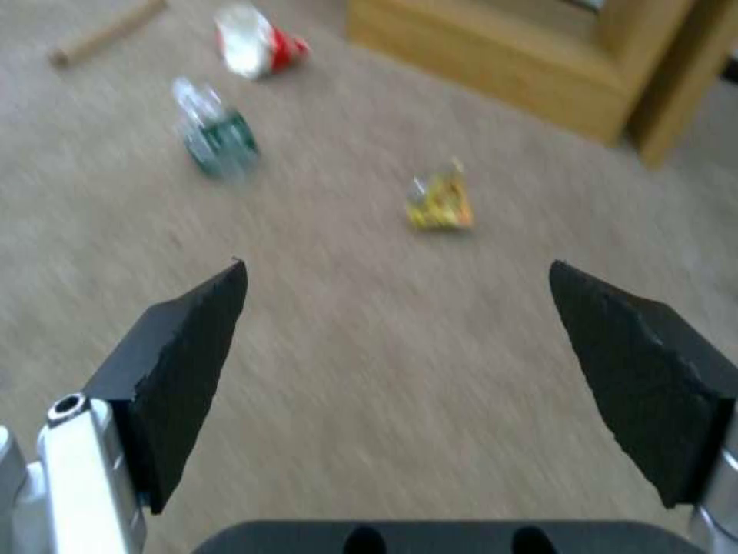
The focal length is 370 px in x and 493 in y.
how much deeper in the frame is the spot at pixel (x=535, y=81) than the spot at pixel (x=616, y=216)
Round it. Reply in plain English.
The depth of the spot at pixel (x=535, y=81) exceeds that of the spot at pixel (x=616, y=216) by 0.14 m.
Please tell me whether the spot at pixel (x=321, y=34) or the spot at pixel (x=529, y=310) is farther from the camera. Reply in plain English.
When the spot at pixel (x=321, y=34) and the spot at pixel (x=529, y=310) are compared by camera distance, the farther is the spot at pixel (x=321, y=34).
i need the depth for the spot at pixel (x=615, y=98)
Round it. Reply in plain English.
From the viewpoint of this photo, the spot at pixel (x=615, y=98) is 0.71 m away.
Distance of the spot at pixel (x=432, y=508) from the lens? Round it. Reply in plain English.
The distance between the lens and the spot at pixel (x=432, y=508) is 0.31 m.
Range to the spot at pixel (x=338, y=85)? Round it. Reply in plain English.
The depth at the spot at pixel (x=338, y=85) is 0.65 m.
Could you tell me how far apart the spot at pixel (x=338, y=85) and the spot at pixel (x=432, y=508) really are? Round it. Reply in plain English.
Measured in 3D, the distance from the spot at pixel (x=338, y=85) to the spot at pixel (x=432, y=508) is 0.54 m.
